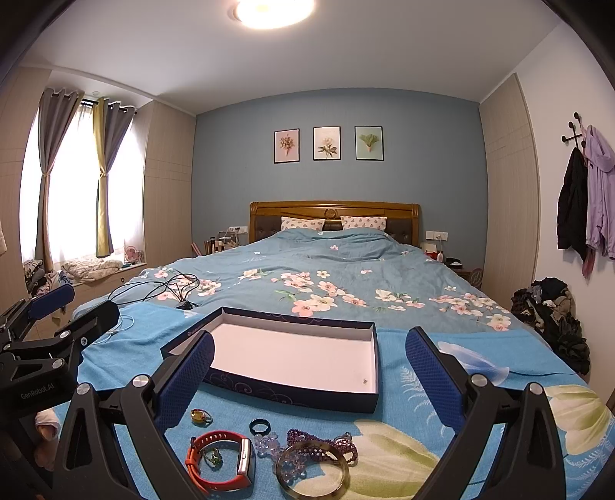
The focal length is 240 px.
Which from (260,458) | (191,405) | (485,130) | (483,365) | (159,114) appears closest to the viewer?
(260,458)

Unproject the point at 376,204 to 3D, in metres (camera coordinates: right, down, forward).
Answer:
(0.674, -0.615, 2.242)

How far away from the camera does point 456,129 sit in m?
1.91

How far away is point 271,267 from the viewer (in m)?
1.07

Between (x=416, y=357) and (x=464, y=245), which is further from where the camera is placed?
(x=464, y=245)

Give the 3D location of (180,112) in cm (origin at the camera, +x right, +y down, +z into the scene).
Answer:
(-165.0, -197.0, 222.2)

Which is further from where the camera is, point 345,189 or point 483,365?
point 345,189

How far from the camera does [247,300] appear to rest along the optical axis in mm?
696

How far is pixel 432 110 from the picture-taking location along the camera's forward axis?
1.92 m

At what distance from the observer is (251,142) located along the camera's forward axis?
2.47 meters

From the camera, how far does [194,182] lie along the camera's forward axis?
9.005 ft

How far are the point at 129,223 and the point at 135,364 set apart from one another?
2.63m

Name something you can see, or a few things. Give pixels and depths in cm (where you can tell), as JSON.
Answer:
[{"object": "navy box", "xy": [285, 396], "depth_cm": 24.1}, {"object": "blue blanket", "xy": [384, 396], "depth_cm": 25.1}, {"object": "orange watch", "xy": [221, 464]}]

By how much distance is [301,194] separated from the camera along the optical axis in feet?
8.10

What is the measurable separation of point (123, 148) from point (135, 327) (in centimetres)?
271.4

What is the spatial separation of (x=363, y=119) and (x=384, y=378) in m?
2.58

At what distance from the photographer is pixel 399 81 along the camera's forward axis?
180.0cm

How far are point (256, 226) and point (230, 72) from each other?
1750 mm
